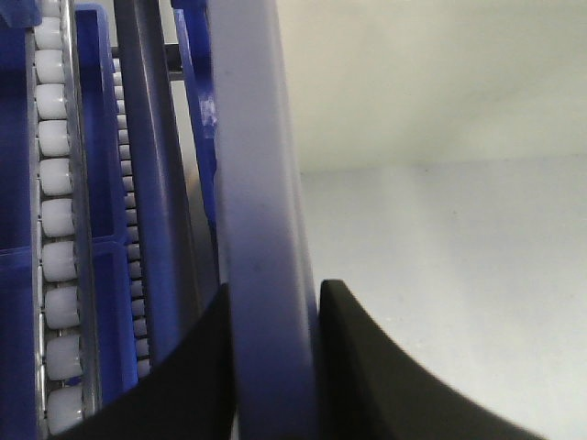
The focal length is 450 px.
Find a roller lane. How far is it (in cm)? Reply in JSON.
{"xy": [55, 175], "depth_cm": 37.4}
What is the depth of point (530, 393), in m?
0.304
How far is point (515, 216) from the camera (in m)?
0.345
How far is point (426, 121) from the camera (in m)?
0.292
